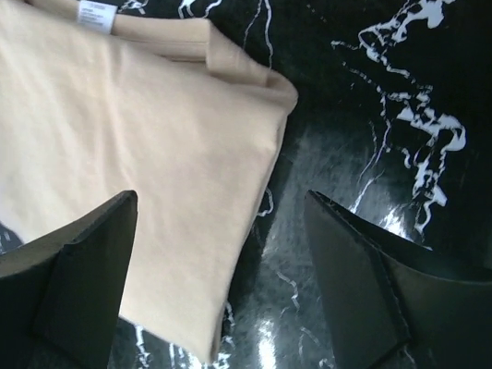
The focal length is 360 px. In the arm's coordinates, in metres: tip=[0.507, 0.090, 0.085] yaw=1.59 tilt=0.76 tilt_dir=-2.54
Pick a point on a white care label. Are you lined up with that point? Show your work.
White care label: at (95, 15)
Spot straight below the gripper: (262, 167)
Error right in the picture ≈ -0.125 m
Error up in the picture ≈ 0.084 m
Picture right, in the arm's axes = (cos(yaw), sin(yaw)) = (cos(1.59), sin(1.59)) = (-0.019, 1.000)
Picture up, in the arm's axes = (-sin(yaw), cos(yaw)) = (-1.000, -0.019)
Move = error right · picture right + error up · picture up = -0.125 · (-0.019, 1.000) + 0.084 · (-1.000, -0.019) = (-0.082, -0.127) m
Goal = tip + move = (0.507, 0.090) + (-0.082, -0.127) = (0.425, -0.037) m
Distance to move = √((-0.082)² + (-0.127)²) = 0.151 m
Lined up (within 0.02 m)? 0.151 ≥ 0.02, so no
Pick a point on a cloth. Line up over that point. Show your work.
Cloth: at (157, 109)
Spot straight below the gripper: (262, 167)
Error right in the picture ≈ -0.063 m
Error up in the picture ≈ 0.027 m
Picture right, in the arm's axes = (cos(yaw), sin(yaw)) = (cos(1.59), sin(1.59)) = (-0.019, 1.000)
Picture up, in the arm's axes = (-sin(yaw), cos(yaw)) = (-1.000, -0.019)
Move = error right · picture right + error up · picture up = -0.063 · (-0.019, 1.000) + 0.027 · (-1.000, -0.019) = (-0.026, -0.064) m
Goal = tip + move = (0.507, 0.090) + (-0.026, -0.064) = (0.481, 0.026) m
Distance to move = √((-0.026)² + (-0.064)²) = 0.069 m
Lined up already (within 0.02 m)? 0.069 ≥ 0.02, so no
